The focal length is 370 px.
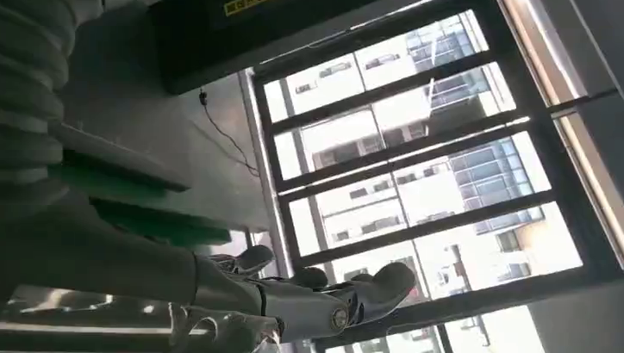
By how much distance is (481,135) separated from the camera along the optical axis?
263.0cm

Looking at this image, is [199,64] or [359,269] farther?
[359,269]

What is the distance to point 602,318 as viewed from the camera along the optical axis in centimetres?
220.2

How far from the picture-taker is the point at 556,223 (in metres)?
2.40

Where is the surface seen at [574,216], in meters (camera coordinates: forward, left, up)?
(2.355, -1.689, -0.258)

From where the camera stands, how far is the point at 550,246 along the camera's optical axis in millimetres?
2387

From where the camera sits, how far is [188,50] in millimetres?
524

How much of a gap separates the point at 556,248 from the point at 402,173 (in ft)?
3.63

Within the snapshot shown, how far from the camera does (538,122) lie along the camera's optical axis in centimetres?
251.9

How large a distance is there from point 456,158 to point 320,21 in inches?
95.61

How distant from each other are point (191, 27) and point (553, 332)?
2.69 metres

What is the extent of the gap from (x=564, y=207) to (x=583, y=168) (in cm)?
28.6

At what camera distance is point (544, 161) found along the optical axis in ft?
8.13

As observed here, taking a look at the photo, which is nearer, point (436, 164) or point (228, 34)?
point (228, 34)

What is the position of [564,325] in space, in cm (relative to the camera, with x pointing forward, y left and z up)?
(225.9, -156.2, -92.3)

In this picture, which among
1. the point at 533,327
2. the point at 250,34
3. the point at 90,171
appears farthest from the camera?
the point at 533,327

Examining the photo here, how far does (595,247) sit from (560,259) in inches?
8.16

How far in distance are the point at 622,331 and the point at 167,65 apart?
2.83 metres

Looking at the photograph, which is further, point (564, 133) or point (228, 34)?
point (564, 133)

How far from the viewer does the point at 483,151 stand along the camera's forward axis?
8.649ft

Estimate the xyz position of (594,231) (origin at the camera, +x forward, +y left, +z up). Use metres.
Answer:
(2.305, -1.782, -0.346)

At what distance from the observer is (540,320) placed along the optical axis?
7.561 feet

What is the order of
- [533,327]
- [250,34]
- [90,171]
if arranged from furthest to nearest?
[533,327] → [250,34] → [90,171]
